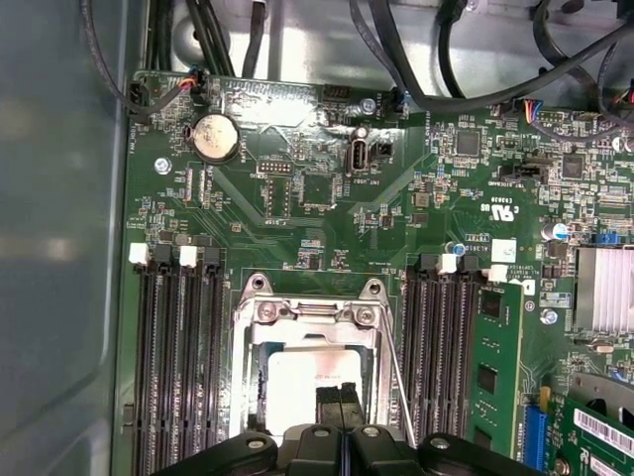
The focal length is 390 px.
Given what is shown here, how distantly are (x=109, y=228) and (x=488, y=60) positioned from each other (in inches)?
8.26

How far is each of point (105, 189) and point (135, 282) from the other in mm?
42

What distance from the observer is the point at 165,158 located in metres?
0.180

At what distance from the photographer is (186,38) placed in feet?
0.645

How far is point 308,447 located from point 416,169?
0.457 ft

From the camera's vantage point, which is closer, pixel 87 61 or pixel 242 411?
pixel 87 61

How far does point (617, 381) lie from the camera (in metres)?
0.159

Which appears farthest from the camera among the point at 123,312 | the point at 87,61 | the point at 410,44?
the point at 410,44

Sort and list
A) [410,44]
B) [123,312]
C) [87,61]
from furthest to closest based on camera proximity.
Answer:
[410,44]
[123,312]
[87,61]

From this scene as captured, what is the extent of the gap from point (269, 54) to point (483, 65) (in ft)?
0.377

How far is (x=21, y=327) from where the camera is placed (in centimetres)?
11.5

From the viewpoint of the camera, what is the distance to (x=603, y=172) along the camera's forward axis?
0.204 meters

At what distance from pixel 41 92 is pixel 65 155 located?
2.2cm

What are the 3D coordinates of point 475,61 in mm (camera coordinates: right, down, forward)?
(86, -97, 210)

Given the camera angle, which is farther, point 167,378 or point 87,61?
point 167,378

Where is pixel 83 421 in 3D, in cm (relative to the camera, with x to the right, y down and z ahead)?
(-9.4, 7.3, 15.8)

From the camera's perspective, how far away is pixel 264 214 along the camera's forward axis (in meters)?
0.185

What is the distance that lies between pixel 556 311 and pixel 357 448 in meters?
0.153

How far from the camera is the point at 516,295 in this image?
166 millimetres

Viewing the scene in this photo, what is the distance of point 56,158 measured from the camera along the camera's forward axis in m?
0.129

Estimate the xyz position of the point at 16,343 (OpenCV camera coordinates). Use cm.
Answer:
(-8.7, 2.9, 11.3)

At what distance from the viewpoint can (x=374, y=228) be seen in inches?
7.52
